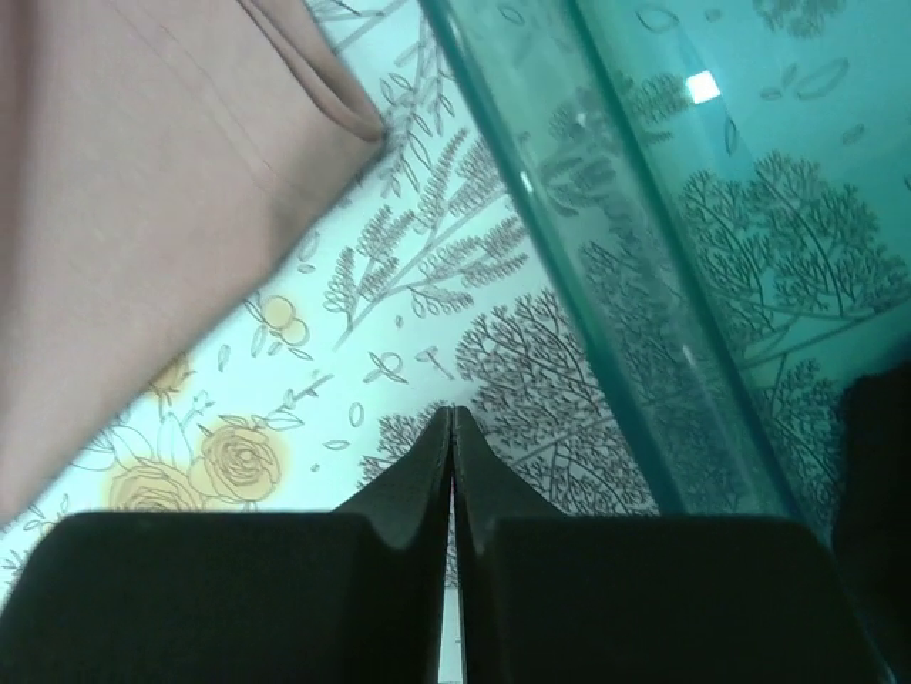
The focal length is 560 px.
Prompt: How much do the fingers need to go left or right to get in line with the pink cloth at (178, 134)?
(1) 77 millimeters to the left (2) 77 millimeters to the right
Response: 1

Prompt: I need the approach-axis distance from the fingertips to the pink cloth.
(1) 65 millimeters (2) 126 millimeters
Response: 1

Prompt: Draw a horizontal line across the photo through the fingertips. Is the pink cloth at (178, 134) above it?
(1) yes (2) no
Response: 1

